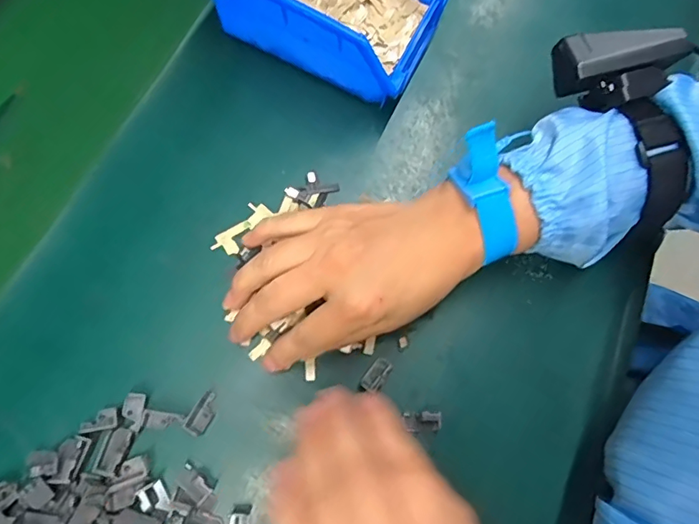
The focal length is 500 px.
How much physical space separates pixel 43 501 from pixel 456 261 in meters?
0.234

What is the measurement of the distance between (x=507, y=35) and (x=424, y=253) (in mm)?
211

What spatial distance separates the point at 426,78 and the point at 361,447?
257 mm

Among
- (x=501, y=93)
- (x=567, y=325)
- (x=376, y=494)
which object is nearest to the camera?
(x=376, y=494)

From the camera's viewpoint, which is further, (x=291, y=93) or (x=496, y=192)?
(x=291, y=93)

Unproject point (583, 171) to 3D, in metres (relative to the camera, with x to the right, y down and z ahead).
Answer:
(0.125, -0.048, 0.255)

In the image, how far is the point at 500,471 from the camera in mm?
289

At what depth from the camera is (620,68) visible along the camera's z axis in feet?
0.862

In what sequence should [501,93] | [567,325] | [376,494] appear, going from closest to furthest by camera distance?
[376,494]
[567,325]
[501,93]

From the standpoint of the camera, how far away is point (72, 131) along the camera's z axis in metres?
0.336

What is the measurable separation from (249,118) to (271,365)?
162 mm

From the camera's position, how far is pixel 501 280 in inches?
12.50

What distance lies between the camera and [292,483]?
0.225m

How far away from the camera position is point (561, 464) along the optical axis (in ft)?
0.937

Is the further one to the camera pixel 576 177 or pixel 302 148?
pixel 302 148

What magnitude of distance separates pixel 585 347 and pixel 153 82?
333 millimetres

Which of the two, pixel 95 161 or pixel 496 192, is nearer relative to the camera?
pixel 496 192

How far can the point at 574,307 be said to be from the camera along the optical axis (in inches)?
12.42

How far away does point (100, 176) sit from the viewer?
319mm

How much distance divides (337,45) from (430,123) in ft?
0.287

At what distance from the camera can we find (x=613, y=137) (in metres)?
0.261

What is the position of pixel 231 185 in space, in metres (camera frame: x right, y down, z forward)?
(-0.076, -0.050, 0.326)

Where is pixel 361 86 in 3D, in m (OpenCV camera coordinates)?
(0.009, -0.116, 0.321)
